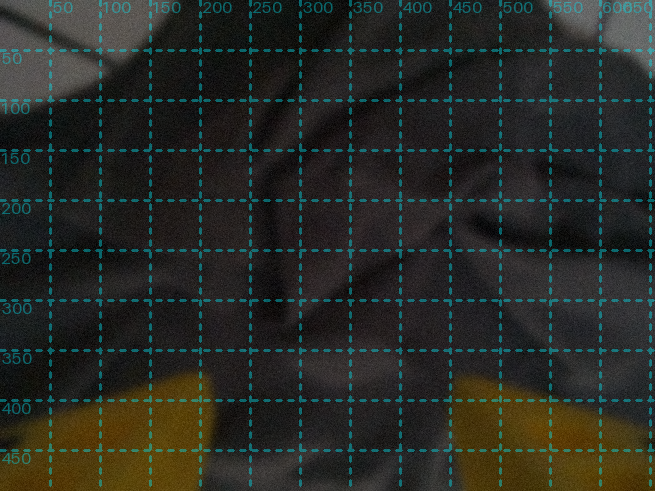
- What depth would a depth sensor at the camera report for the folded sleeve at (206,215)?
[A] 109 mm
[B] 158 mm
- B
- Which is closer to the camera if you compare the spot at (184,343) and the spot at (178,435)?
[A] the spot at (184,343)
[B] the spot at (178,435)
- B
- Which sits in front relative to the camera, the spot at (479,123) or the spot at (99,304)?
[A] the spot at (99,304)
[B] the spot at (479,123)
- A
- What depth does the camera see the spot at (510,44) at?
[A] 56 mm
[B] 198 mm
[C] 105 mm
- B
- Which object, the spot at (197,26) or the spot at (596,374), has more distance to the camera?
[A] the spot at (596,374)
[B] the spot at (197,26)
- A
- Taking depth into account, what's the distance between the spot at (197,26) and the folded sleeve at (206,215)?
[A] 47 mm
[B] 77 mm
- B
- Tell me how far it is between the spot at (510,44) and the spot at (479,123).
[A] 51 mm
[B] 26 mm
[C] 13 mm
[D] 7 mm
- A
